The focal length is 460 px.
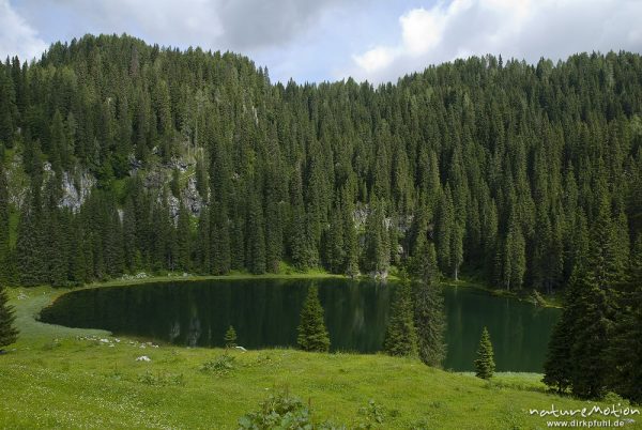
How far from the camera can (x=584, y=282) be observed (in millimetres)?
41969

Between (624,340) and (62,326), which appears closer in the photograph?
(624,340)

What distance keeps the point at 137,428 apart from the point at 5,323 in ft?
153

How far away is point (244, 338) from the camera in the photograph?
73938mm

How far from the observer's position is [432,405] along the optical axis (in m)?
28.3

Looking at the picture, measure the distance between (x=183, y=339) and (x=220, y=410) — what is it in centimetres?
5246

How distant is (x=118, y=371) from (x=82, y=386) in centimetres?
1199

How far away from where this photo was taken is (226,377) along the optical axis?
35.0 m

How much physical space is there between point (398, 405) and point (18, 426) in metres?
20.1

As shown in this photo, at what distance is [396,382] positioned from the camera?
33000 mm

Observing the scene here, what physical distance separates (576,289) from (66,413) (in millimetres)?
42436

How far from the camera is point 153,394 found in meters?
26.3

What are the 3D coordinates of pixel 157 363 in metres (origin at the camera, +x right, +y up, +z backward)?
(-15.11, -13.72, -42.81)

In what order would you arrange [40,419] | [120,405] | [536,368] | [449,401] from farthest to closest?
1. [536,368]
2. [449,401]
3. [120,405]
4. [40,419]

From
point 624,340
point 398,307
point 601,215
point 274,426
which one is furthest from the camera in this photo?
point 398,307

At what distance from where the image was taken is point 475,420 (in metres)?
25.3

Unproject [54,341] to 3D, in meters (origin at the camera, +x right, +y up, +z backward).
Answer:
(-34.44, -16.36, -59.66)

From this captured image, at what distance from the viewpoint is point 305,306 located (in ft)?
173

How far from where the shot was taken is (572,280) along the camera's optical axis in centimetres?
4519

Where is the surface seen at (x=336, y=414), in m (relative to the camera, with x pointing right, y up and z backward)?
(0.86, -11.09, -25.70)

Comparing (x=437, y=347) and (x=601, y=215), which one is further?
(x=437, y=347)

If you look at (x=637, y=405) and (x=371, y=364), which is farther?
(x=371, y=364)

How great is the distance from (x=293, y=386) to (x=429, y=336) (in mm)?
30113
